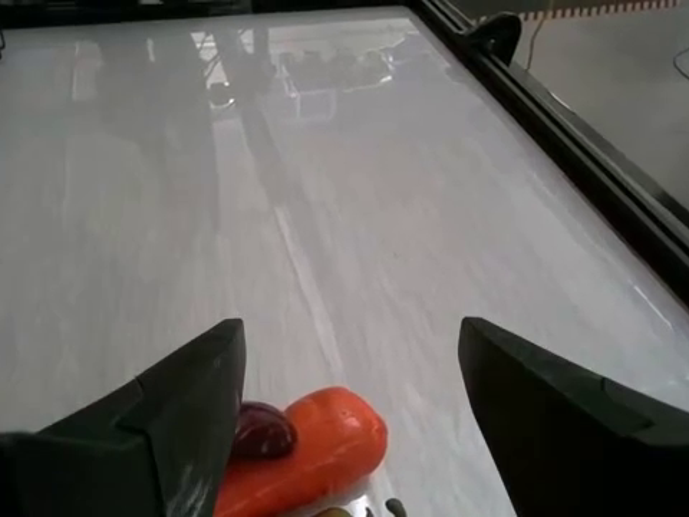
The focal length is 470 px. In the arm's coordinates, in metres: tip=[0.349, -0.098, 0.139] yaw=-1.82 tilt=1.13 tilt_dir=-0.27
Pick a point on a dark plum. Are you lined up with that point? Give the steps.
Dark plum: at (263, 428)
Where the gripper would land if lowered vertically: (323, 504)
Gap right in the image ≈ -0.025 m
Gap up in the image ≈ 0.018 m
Image right, in the arm's axes = (cos(yaw), sin(yaw)) = (cos(-1.82), sin(-1.82)) = (-0.247, -0.969)
Image up, in the arm's axes = (-sin(yaw), cos(yaw)) = (0.969, -0.247)
Move = gap right * image right + gap up * image up = -0.025 * (-0.247, -0.969) + 0.018 * (0.969, -0.247) = (0.024, 0.020) m
Target = tip + move = (0.349, -0.098) + (0.024, 0.020) = (0.373, -0.078) m
Length of the move = sqrt(0.024^2 + 0.020^2) = 0.031 m
Lined up (within 0.02 m)? 0.031 >= 0.02, so no
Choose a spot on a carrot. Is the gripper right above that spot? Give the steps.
Carrot: at (312, 440)
Where the gripper would land if lowered vertically: (323, 504)
Gap right in the image ≈ -0.005 m
Gap up in the image ≈ 0.020 m
Image right, in the arm's axes = (cos(yaw), sin(yaw)) = (cos(-1.82), sin(-1.82)) = (-0.247, -0.969)
Image up, in the arm's axes = (-sin(yaw), cos(yaw)) = (0.969, -0.247)
Move = gap right * image right + gap up * image up = -0.005 * (-0.247, -0.969) + 0.020 * (0.969, -0.247) = (0.021, 0.000) m
Target = tip + move = (0.349, -0.098) + (0.021, 0.000) = (0.370, -0.098) m
Length of the move = sqrt(0.021^2 + 0.000^2) = 0.021 m
Lined up (within 0.02 m)? 0.021 >= 0.02, so no
